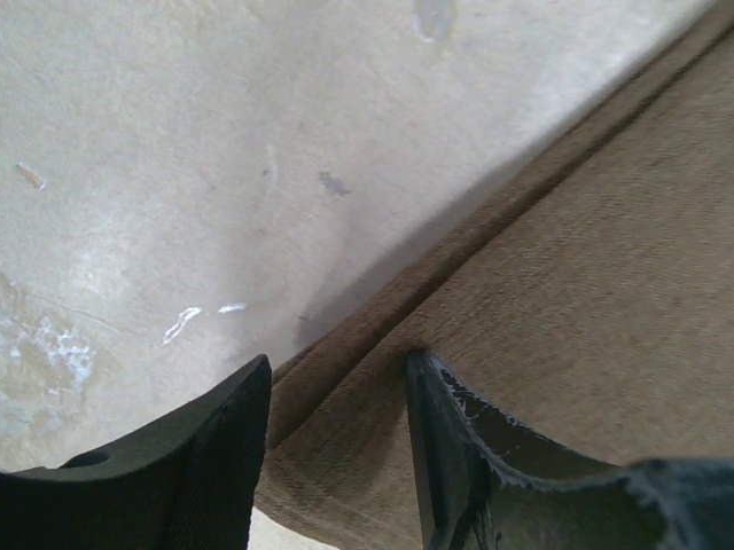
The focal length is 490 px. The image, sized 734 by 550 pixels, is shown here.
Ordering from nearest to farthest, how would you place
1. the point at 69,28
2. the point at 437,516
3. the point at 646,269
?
the point at 437,516 < the point at 69,28 < the point at 646,269

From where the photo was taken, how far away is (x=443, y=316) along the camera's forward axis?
0.545 feet

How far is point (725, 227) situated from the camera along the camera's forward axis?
164 mm

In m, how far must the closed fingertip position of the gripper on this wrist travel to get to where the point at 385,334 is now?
0.025

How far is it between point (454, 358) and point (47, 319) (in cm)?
13.7

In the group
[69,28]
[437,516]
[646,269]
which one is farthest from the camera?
[646,269]

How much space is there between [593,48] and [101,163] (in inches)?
6.17

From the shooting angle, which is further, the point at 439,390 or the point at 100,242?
the point at 100,242

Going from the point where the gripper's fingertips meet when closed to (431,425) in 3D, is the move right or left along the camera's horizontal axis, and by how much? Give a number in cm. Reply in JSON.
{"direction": "right", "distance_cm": 2.3}

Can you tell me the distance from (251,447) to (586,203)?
12.6cm

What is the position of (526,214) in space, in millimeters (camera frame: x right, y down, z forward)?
(52, -20, 160)

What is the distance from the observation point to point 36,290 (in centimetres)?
16.0

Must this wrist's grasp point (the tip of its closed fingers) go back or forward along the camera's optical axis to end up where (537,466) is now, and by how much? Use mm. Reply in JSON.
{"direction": "back", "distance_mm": 76}

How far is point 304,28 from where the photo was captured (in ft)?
0.478

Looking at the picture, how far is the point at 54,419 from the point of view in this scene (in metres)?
0.171

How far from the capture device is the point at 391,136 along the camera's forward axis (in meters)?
0.155

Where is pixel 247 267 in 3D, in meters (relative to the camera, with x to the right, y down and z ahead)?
(-0.039, -0.002, 0.163)

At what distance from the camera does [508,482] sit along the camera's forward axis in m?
0.061

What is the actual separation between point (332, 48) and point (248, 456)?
11.6cm

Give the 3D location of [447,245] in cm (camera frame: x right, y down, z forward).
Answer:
(2.7, -1.0, 16.3)

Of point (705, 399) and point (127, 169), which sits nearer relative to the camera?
point (127, 169)

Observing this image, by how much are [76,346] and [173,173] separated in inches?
2.69

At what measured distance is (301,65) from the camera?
0.148 metres

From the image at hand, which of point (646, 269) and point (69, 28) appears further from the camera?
point (646, 269)

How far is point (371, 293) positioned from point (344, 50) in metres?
0.077

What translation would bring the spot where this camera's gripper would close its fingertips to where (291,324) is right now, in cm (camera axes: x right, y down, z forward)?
(-1.9, -0.9, 2.1)

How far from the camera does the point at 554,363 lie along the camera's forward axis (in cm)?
17.3
